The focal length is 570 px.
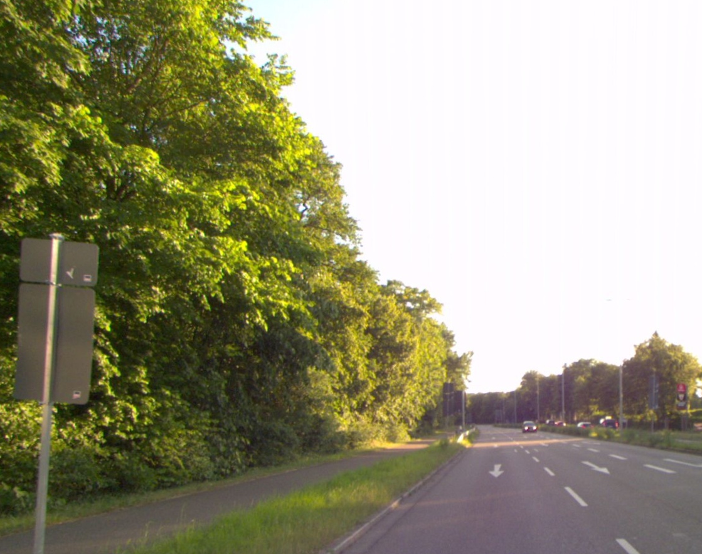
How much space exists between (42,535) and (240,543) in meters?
3.44

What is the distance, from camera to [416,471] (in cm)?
1616

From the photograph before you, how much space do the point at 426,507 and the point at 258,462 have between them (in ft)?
30.4

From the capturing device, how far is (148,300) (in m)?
11.9

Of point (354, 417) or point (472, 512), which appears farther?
point (354, 417)

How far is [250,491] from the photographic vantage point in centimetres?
1362

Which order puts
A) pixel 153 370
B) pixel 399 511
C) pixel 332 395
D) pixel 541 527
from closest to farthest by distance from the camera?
pixel 541 527 → pixel 399 511 → pixel 153 370 → pixel 332 395

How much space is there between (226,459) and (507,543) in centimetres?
1110

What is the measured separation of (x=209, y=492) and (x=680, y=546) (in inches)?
411

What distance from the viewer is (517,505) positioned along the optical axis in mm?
10111

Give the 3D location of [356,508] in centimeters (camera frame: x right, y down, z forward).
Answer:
(3, 352, 865)

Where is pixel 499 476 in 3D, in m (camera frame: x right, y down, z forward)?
(4.29, 5.75, 15.87)

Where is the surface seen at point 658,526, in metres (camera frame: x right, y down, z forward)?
(4.48, 3.56, 7.16)

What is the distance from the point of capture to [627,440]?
3126 centimetres

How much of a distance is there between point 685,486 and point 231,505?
32.7 feet

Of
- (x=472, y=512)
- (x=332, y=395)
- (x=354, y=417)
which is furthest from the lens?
(x=354, y=417)

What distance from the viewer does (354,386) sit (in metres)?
27.8

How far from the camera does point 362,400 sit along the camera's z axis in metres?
34.0

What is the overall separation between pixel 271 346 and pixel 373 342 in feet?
62.9

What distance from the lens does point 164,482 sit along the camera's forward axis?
12.6 metres

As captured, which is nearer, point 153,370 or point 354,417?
point 153,370

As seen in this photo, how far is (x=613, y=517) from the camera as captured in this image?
8115 millimetres

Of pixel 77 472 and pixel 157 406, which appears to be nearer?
pixel 77 472
